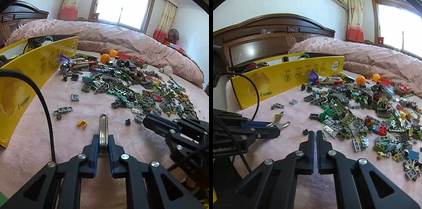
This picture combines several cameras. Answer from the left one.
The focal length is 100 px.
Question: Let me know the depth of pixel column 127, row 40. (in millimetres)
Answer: I'd say 502 mm.

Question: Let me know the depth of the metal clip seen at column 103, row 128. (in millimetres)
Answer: I'd say 116 mm.

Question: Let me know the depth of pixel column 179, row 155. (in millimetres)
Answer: I'd say 72 mm.

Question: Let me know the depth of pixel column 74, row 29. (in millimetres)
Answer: I'd say 457 mm.

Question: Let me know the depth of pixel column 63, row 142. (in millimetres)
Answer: I'd say 109 mm.

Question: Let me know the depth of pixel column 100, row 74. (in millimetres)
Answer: I'd say 256 mm.

